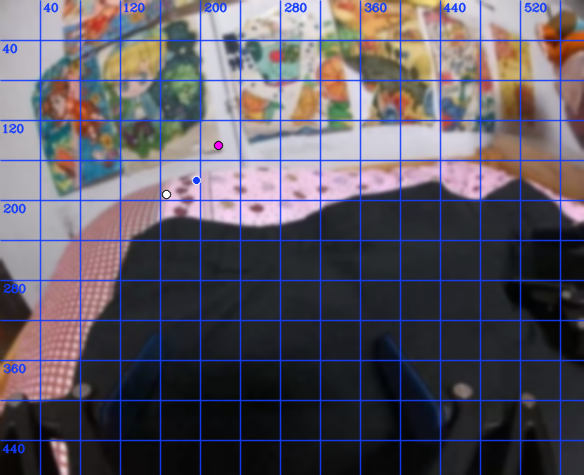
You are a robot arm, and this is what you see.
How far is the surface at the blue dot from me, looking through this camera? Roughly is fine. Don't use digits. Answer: Forty centimetres
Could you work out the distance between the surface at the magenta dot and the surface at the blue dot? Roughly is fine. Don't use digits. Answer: Twenty-three centimetres
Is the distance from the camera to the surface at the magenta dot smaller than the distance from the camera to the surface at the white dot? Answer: No
